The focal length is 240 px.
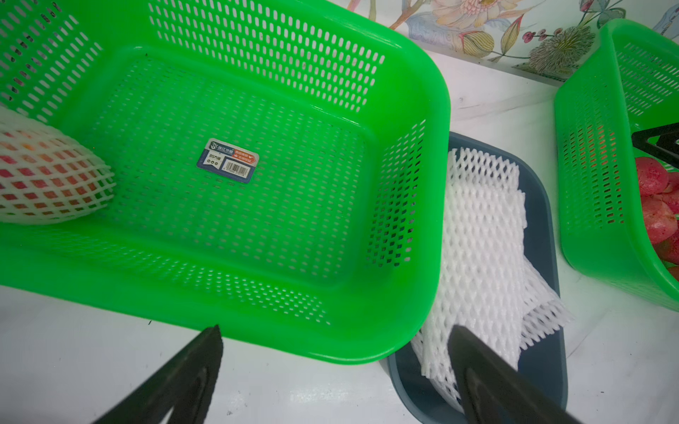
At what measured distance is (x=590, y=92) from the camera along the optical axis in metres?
0.321

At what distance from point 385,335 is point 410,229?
0.078 metres

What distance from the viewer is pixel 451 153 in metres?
0.214

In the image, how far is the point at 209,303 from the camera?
13.3 cm

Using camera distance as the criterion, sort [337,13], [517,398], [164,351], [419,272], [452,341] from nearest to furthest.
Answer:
[517,398] < [452,341] < [419,272] < [164,351] < [337,13]

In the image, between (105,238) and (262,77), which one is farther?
(262,77)

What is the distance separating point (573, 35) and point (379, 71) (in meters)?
0.380

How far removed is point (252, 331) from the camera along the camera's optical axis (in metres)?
0.133

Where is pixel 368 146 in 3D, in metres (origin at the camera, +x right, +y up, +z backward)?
(0.040, 0.070, -0.297)

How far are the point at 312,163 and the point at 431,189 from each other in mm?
137

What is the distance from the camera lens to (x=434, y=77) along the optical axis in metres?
0.227

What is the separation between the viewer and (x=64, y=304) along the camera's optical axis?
193 millimetres

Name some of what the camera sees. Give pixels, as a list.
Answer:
- white foam net [47, 176]

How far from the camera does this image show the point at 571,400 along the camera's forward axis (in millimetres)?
263

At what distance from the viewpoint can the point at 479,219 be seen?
195 mm

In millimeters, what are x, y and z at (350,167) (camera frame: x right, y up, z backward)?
(17, 43, -283)

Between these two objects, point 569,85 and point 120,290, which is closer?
point 120,290

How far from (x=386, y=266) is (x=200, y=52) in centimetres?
29.1
